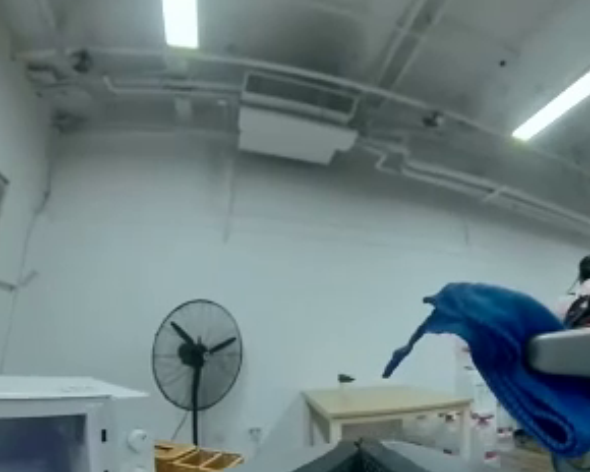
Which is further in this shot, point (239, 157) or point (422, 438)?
point (239, 157)

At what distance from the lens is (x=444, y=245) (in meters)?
3.115

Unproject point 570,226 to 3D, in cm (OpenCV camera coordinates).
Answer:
(402.7, -29.6, 352.0)

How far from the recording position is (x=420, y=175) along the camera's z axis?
2.875m

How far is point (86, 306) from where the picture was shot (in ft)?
7.606

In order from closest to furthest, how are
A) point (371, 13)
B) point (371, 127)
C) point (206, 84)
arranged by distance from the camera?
point (371, 13)
point (206, 84)
point (371, 127)

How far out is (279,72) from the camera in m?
2.287

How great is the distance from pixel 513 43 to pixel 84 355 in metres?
4.424

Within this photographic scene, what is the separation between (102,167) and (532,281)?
16.240 feet

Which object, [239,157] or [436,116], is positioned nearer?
[436,116]

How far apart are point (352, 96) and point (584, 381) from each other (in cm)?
256.3

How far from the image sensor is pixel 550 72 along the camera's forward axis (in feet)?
7.409

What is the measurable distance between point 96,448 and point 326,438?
2.266 m

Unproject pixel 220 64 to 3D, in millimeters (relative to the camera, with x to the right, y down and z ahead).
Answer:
(-650, -1456, 2535)

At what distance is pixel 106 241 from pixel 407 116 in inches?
117.15

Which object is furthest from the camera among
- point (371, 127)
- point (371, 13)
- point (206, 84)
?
point (371, 127)

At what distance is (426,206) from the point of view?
127.57 inches

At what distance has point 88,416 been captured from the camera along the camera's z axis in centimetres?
44.5

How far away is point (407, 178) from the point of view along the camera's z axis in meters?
3.320

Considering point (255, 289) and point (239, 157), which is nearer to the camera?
point (255, 289)

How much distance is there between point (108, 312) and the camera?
2.336 metres

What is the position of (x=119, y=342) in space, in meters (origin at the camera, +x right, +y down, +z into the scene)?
(-1.434, 0.801, 2.266)

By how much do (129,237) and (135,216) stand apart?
0.189 metres
